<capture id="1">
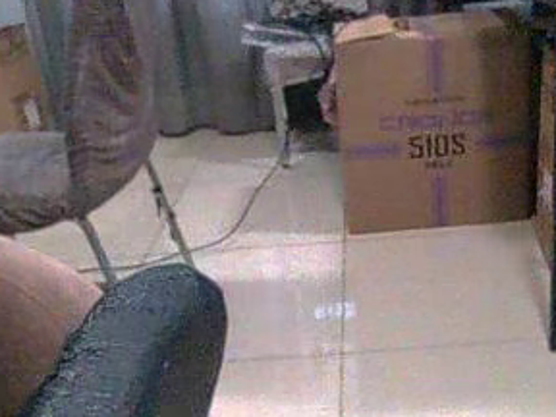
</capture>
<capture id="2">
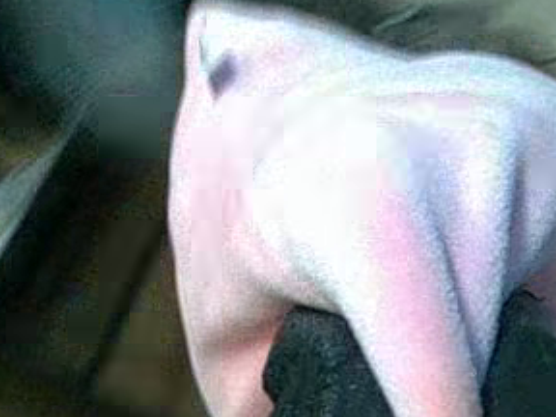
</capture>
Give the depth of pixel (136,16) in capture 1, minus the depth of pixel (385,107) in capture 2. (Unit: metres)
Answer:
1.30 meters
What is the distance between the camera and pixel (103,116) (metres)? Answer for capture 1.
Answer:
1.43 meters
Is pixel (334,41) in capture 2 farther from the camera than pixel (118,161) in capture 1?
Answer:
no
